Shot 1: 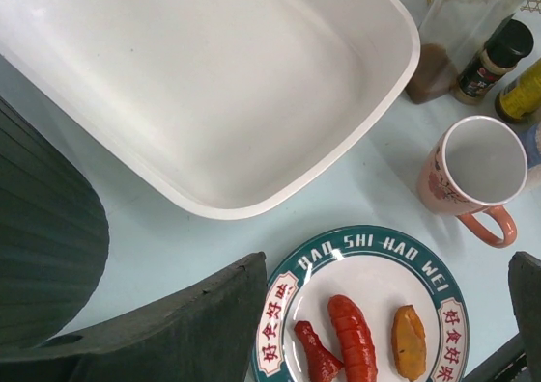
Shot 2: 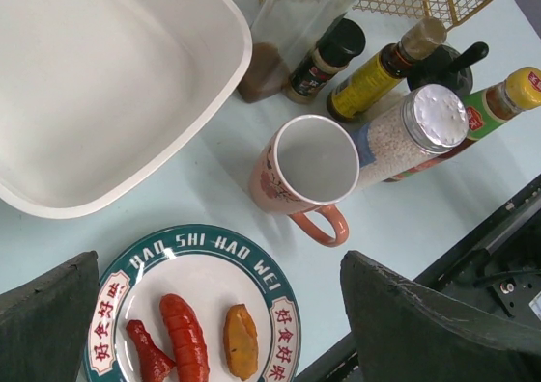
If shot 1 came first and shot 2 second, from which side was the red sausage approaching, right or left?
Right.
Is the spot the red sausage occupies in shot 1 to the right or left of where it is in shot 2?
Right.
